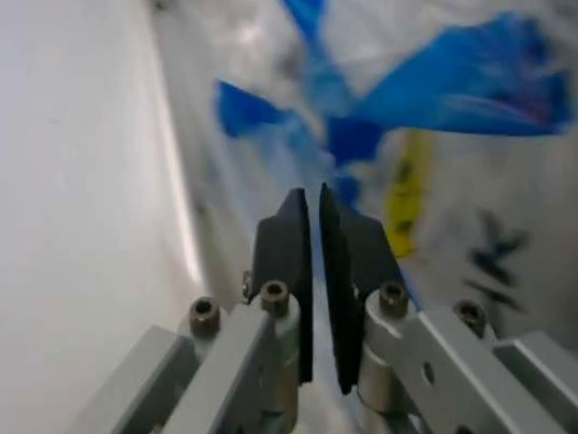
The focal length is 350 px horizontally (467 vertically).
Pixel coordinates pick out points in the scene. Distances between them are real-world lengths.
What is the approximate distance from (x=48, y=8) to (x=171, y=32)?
8.8 centimetres

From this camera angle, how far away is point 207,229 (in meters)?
0.304

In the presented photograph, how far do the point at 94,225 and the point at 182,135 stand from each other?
9.4cm

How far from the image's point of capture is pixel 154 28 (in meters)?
0.273

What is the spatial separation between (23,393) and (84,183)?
0.138 m

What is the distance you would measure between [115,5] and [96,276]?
170 millimetres

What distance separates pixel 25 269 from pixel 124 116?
118 mm

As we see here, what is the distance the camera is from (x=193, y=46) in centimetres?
30.2

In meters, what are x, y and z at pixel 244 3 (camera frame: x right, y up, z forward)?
(-0.040, 0.143, 0.307)

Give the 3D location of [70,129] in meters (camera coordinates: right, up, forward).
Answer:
(-0.173, 0.052, 0.270)

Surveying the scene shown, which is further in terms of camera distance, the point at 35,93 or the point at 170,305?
the point at 170,305

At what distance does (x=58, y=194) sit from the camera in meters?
0.272

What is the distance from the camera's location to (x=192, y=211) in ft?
0.929

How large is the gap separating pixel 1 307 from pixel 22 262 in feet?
0.096

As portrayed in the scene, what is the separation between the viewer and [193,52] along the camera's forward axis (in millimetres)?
302

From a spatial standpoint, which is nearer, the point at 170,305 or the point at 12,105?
the point at 12,105

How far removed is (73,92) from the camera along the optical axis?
268 millimetres

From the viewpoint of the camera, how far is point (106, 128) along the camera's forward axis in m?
0.284

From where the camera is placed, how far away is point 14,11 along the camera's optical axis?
24.2 cm

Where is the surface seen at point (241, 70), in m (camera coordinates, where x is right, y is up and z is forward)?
(-0.045, 0.104, 0.326)
